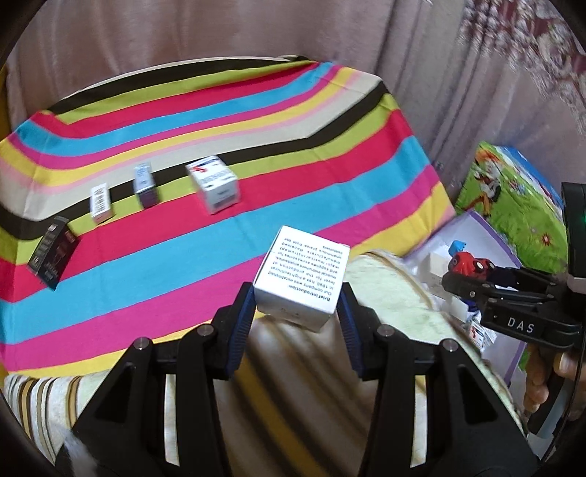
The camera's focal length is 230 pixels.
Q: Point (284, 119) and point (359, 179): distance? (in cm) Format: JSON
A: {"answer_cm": 24.7}
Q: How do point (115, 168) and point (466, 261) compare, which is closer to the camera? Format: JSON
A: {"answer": "point (466, 261)"}
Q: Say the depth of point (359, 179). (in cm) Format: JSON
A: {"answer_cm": 35.5}
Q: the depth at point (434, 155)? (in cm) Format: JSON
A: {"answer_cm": 91.5}
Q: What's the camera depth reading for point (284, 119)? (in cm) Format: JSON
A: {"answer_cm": 47.6}
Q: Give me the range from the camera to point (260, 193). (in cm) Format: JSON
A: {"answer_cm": 30.1}
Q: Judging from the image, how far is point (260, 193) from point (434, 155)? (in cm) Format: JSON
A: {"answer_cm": 99.9}
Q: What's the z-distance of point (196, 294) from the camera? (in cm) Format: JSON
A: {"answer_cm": 19.3}
